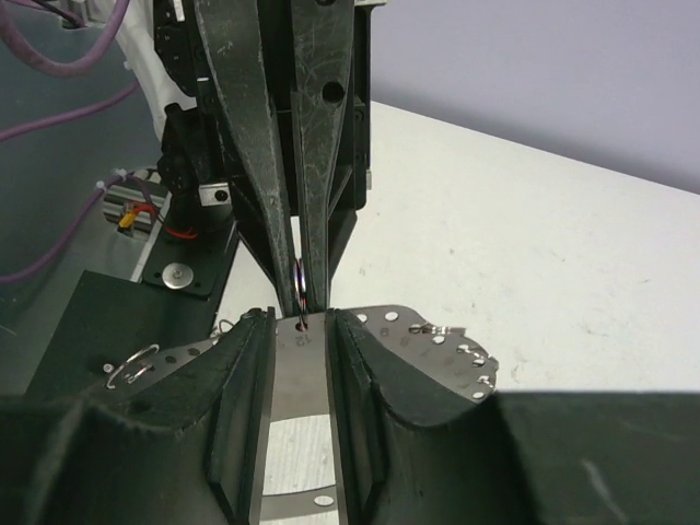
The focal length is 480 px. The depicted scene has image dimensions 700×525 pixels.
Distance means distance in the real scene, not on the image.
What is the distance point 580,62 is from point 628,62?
5.6 centimetres

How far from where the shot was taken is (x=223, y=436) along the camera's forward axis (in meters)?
0.07

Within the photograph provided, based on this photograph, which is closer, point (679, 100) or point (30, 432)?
point (30, 432)

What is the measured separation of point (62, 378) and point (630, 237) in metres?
0.70

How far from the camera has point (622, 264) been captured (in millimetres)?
645

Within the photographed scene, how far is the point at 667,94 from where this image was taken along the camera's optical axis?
64.8 cm

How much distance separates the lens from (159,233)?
0.47 metres

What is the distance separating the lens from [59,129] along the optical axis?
509 millimetres

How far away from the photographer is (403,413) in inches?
2.70

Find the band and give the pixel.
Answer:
(299, 290)

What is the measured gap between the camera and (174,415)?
6.6 centimetres

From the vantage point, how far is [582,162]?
750 mm

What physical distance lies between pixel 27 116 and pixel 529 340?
2.034ft

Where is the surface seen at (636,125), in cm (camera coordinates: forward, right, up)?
(69.4, 39.8, 19.2)

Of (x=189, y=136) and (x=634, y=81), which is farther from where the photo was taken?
(x=634, y=81)

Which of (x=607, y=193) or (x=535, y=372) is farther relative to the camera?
(x=607, y=193)

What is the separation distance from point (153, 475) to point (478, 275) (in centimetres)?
54.9

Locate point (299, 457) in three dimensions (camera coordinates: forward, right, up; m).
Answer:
(0.409, -0.045, -0.169)
